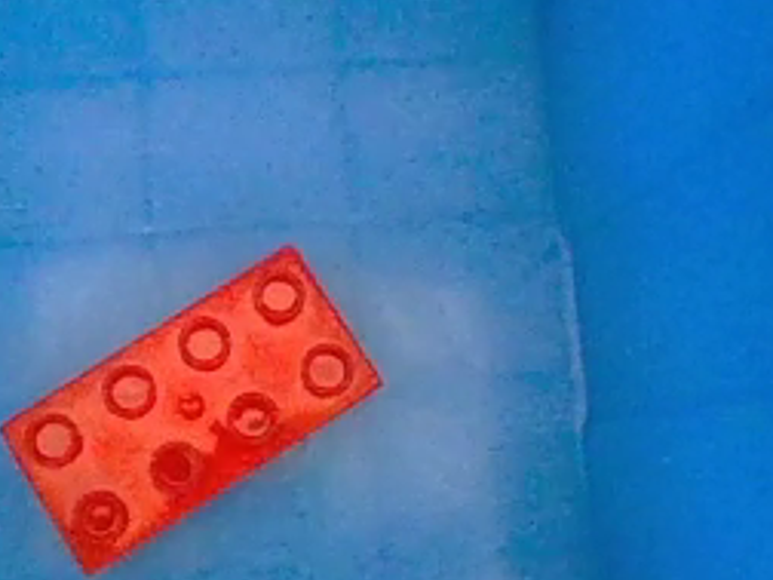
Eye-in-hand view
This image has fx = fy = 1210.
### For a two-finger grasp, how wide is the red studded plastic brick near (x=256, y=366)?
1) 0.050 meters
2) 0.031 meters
2

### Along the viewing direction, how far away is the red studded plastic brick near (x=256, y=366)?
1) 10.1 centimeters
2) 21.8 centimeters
2

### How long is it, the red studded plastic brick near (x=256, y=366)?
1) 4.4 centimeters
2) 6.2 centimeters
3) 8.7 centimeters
2

